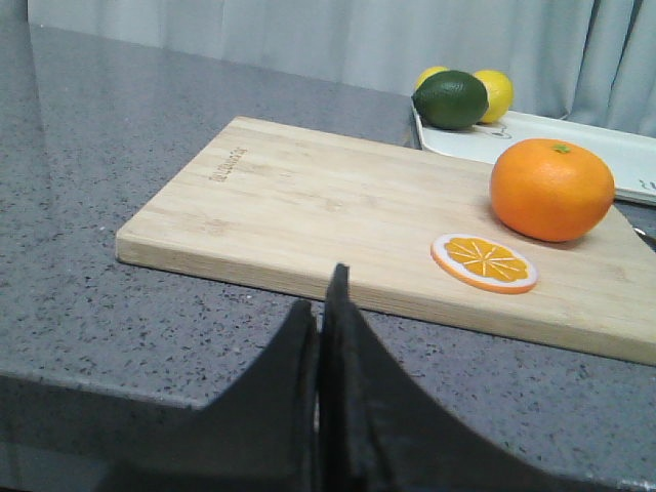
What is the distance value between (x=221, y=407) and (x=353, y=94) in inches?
26.83

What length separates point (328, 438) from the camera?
0.10 metres

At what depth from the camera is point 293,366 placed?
88mm

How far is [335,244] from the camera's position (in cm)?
28.3

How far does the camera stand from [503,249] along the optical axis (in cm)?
30.4

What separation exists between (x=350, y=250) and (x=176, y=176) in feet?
0.42

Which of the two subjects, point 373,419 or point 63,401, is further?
point 63,401

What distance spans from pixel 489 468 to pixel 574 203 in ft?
0.93

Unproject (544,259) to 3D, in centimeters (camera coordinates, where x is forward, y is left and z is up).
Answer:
(31.0, -13.2, -2.2)

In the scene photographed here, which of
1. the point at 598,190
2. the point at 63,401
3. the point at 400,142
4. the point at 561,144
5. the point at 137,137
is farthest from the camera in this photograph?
the point at 400,142

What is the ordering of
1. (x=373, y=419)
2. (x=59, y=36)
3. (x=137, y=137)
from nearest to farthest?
(x=373, y=419)
(x=137, y=137)
(x=59, y=36)

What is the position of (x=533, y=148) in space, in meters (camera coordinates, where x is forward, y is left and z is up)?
(0.331, -0.134, 0.049)

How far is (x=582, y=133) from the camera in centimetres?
70.3

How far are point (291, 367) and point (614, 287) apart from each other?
268mm

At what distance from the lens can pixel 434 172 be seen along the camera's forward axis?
42.0 centimetres

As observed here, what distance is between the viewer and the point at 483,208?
14.47 inches

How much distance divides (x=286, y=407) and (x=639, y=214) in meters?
0.49

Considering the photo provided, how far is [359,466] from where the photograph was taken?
6.7 centimetres

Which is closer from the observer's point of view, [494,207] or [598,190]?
[598,190]

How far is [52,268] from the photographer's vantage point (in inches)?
9.77

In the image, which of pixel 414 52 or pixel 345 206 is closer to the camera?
pixel 345 206

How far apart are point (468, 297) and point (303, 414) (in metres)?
0.19

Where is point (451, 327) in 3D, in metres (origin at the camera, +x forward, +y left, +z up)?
(0.259, -0.063, -0.054)
